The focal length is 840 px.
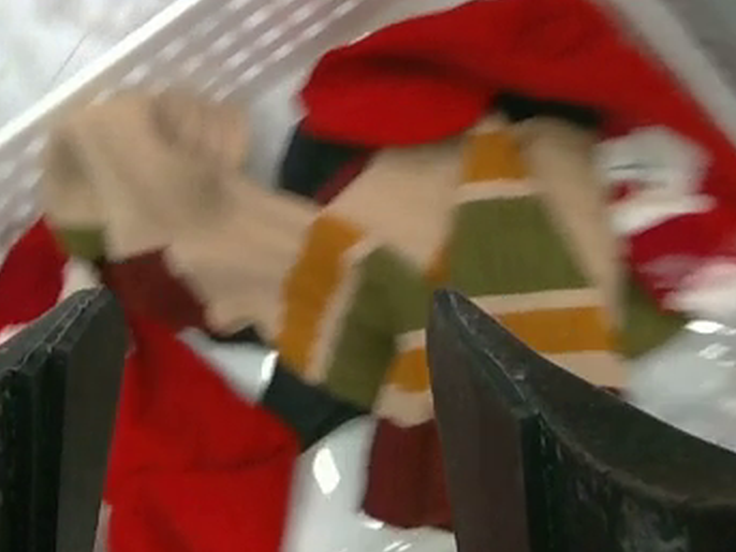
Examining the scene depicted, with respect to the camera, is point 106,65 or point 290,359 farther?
point 290,359

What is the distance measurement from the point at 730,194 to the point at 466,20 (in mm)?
100

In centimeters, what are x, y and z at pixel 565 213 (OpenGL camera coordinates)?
(6.7, 2.2, -29.1)

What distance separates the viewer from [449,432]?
12.9 centimetres

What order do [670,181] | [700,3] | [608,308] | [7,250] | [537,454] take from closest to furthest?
1. [537,454]
2. [700,3]
3. [670,181]
4. [608,308]
5. [7,250]

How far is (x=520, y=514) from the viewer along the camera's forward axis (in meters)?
0.087

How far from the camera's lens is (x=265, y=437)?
0.318 metres

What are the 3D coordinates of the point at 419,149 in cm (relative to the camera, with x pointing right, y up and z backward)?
(1.8, 4.5, -30.1)

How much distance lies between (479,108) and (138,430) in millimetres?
175

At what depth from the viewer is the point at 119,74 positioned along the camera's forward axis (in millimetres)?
277

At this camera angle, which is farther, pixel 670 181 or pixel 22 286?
pixel 22 286

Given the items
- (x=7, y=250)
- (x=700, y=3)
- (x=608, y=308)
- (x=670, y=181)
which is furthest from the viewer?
(x=7, y=250)

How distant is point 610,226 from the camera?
287 millimetres

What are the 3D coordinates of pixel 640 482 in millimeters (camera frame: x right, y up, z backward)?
(21, -16, -68)

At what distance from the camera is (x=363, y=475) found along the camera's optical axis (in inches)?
12.12

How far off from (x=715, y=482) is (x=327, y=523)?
0.891ft

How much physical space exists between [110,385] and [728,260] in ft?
0.653

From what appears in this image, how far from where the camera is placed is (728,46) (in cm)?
24.0

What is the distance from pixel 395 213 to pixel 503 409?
8.36 inches

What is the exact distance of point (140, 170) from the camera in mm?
279

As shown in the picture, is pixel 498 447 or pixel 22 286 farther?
pixel 22 286

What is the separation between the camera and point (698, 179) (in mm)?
265

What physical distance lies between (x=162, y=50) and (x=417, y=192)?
0.102 meters
